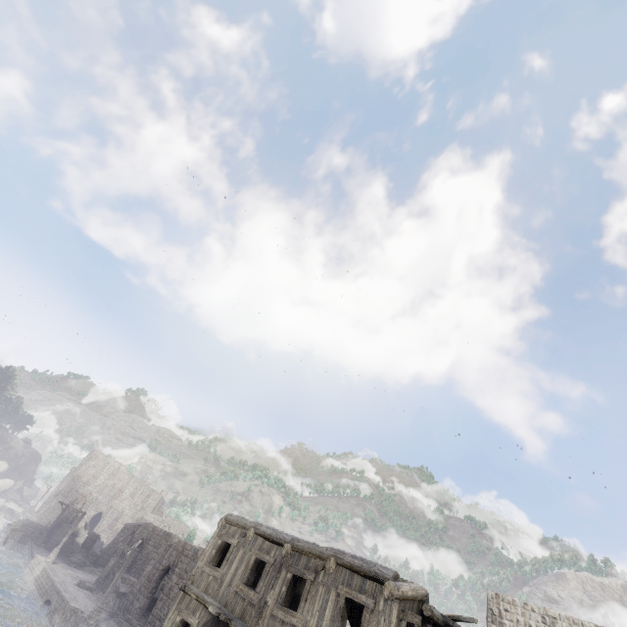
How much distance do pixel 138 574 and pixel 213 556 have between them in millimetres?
46150

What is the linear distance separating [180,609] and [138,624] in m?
21.6

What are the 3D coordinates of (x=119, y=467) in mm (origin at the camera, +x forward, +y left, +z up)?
(63281, 39254, -31146)

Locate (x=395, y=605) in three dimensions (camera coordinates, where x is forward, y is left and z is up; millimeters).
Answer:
(9250, -2414, -8629)

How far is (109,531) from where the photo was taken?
5947cm

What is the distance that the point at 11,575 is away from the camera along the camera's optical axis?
30.6 m

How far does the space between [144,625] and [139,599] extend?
2.99 meters

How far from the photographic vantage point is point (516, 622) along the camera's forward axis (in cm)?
1898

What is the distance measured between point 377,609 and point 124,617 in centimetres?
3066

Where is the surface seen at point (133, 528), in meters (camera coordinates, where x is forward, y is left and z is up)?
(46.25, 26.52, -31.72)

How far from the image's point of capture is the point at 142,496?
7212 cm

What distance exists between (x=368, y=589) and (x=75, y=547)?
168ft

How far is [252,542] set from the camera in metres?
13.4

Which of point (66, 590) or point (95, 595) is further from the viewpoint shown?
point (95, 595)

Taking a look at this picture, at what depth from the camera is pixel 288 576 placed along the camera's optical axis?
11438 millimetres

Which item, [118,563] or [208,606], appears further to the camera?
[118,563]

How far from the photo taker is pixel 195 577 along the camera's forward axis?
44.3 feet

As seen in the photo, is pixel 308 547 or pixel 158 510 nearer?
pixel 308 547

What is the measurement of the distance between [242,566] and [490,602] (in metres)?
18.2

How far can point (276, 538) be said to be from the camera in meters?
12.8

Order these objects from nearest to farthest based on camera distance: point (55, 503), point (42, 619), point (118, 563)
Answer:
point (42, 619)
point (118, 563)
point (55, 503)

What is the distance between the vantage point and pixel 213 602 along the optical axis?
1213 cm

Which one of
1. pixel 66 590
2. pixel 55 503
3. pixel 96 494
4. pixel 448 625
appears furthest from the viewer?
pixel 96 494
